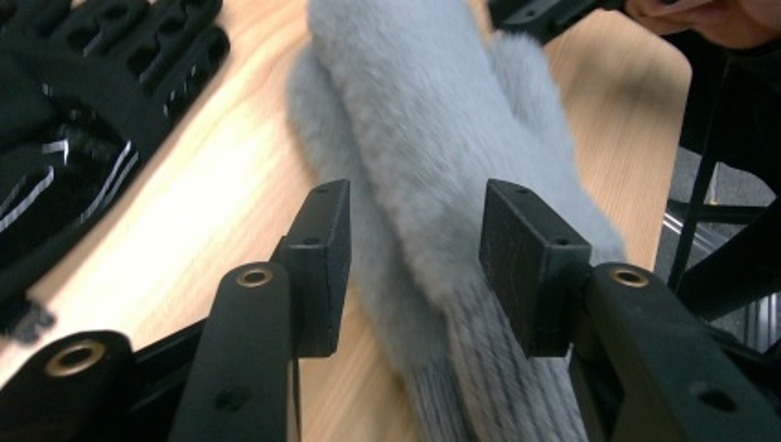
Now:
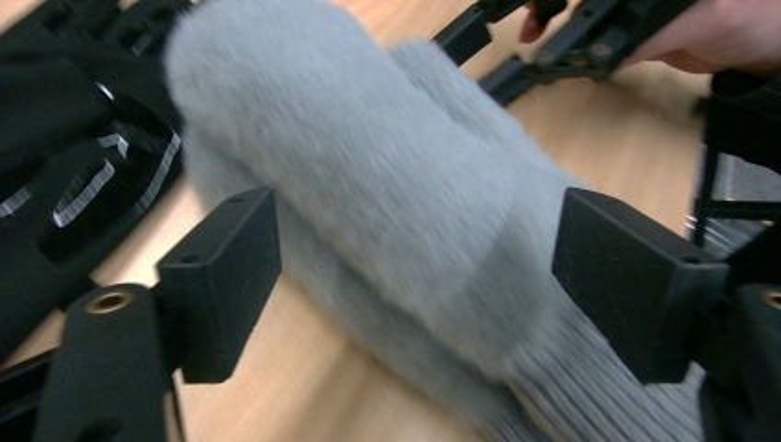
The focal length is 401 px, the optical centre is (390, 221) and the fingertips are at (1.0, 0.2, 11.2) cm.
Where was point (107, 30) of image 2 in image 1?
[56, 29]
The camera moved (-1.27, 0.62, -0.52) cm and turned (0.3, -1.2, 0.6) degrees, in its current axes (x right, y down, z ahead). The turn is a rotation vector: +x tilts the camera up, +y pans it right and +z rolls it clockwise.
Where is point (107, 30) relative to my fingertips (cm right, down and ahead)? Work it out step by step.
Same point in image 1: (56, 29)
Lens distortion: small
With the camera's turn undone = (56, 29) rotated by (-0.3, 1.2, -0.6) degrees = (69, 38)
Shift in x = 69 − 107 = -38 px
Pixels from centre = 69 − 390 = -321 px
Depth = (focal length × move right − pixels from centre × move ahead) / shift = (401 × (-1.27) − (-321) × (-0.52)) / (-38) = (-509.27 − 166.92) / (-38) = -676.19 / (-38) = 17.8 cm
Right of the camera ≈ -12.7 cm
Down from the camera ≈ -8.6 cm
Offset = (right, down, depth) − fingertips = (-12.7, -8.6, 17.8) − (1.0, 0.2, 11.2) = (-13.7, -8.8, 6.6) cm
Between the fingers? no
